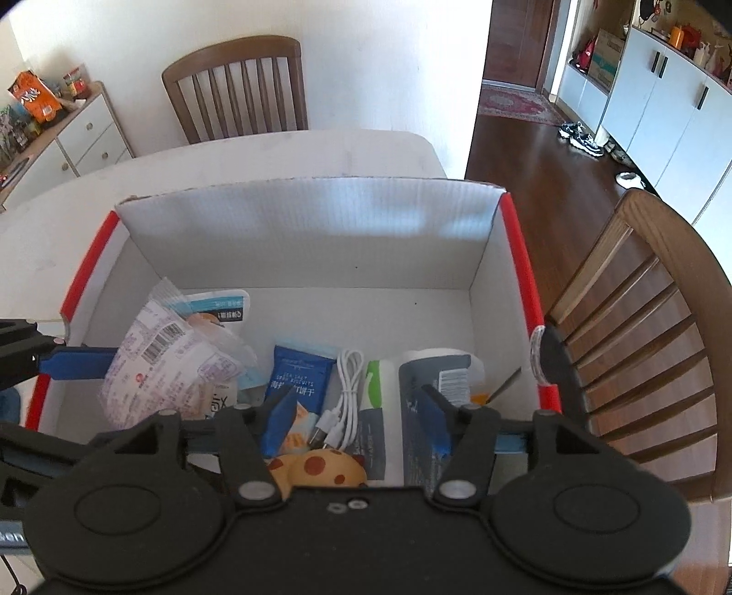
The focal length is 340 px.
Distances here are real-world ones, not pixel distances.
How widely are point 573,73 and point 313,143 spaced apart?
7.544ft

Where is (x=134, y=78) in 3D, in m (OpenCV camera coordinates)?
(-0.689, -0.709, 0.710)

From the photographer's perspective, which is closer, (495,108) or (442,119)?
(442,119)

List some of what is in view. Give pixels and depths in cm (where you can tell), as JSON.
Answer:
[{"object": "box", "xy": [311, 238], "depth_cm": 22.5}, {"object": "coiled white USB cable", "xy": [346, 393]}, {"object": "white table", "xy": [336, 156], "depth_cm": 36.8}, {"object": "blue biscuit packet", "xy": [298, 384]}, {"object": "yellow spotted toy", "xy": [320, 466], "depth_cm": 15.8}, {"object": "green-capped tube", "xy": [377, 393], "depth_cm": 19.3}]

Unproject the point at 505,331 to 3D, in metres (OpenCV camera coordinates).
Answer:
(0.083, 0.015, 0.171)

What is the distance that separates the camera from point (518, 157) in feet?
4.907

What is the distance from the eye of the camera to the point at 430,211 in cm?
19.6

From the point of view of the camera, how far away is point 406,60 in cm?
75.8

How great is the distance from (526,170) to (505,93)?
91.7cm

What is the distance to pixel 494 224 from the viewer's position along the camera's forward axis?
192 mm

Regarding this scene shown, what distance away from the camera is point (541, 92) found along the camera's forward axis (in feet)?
6.071

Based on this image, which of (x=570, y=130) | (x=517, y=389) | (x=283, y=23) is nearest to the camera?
(x=517, y=389)

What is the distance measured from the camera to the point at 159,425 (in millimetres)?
75

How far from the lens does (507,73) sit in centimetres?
182.1

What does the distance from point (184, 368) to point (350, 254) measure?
0.135m

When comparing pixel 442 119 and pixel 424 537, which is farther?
pixel 442 119

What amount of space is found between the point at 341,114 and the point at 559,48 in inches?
74.75

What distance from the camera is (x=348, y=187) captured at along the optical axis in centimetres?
18.8
